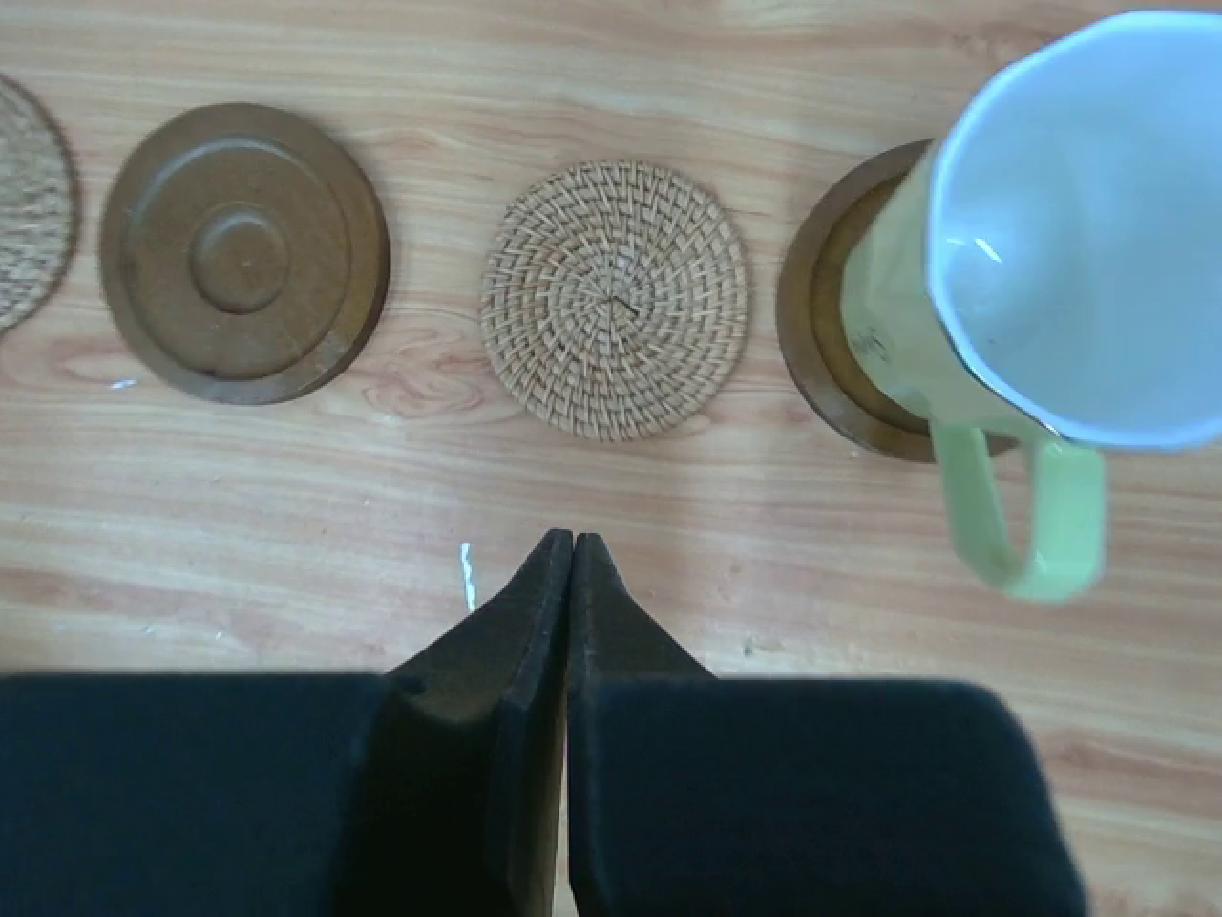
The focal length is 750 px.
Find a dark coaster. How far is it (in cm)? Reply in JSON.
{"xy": [243, 228], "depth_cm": 27.4}
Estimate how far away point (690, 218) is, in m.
0.261
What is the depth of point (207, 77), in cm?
27.9
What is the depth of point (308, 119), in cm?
27.6
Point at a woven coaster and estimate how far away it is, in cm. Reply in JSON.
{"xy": [613, 314], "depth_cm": 26.5}
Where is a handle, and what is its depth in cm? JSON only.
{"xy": [1062, 562], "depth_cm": 15.8}
